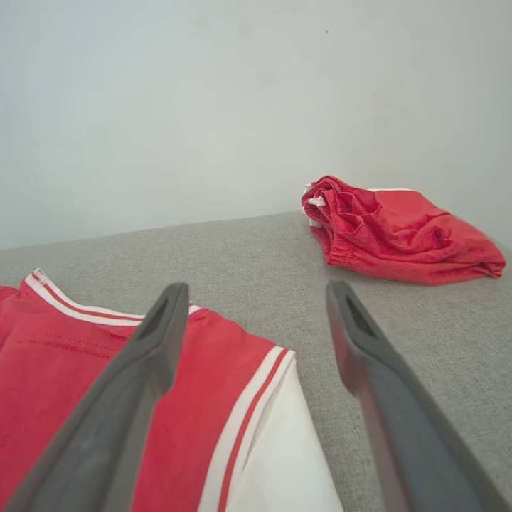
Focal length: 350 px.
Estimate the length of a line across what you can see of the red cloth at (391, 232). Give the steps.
Physical size ≈ 16.6 cm
Opposite edges: (311, 219), (500, 252)
Size in pixels = √((500 - 311)² + (252 - 219)²) = 192 px
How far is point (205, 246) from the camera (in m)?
0.36
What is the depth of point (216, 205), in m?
0.57
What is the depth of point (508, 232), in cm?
69.9
